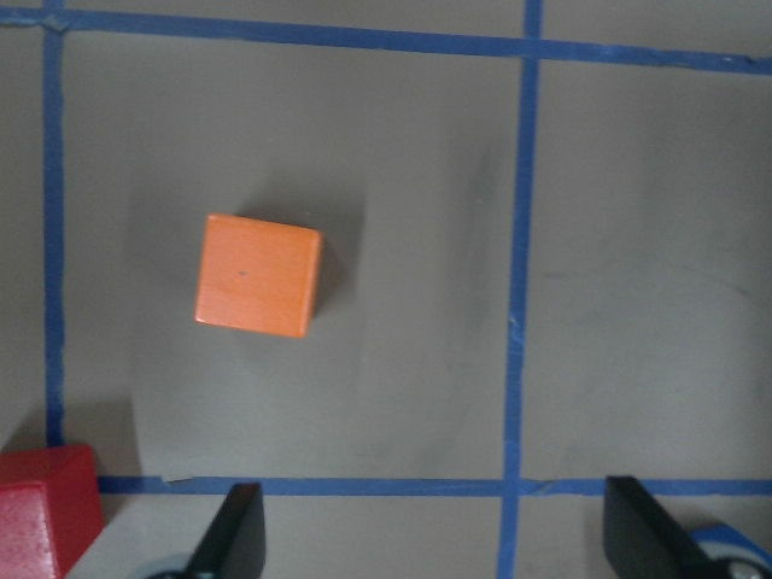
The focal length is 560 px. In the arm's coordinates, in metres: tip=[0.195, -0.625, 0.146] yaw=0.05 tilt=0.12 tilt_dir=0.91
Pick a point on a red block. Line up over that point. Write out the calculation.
Red block: at (52, 519)
Going straight down, the gripper lands at: (391, 390)
Gap right in the picture ≈ -0.157 m
Gap up in the picture ≈ -0.044 m
Picture right, in the arm's axes = (cos(yaw), sin(yaw)) = (cos(0.05), sin(0.05)) = (0.999, 0.050)
Picture up, in the arm's axes = (-sin(yaw), cos(yaw)) = (-0.050, 0.999)
Move = gap right × picture right + gap up × picture up = -0.157 × (0.999, 0.050) + (-0.044) × (-0.050, 0.999) = (-0.155, -0.052) m
Target = tip + move = (0.195, -0.625) + (-0.155, -0.052) = (0.040, -0.677) m
Length of the move = √((-0.155)² + (-0.052)²) = 0.163 m
Lined up to begin with (within 0.02 m)? 0.163 ≥ 0.02, so no
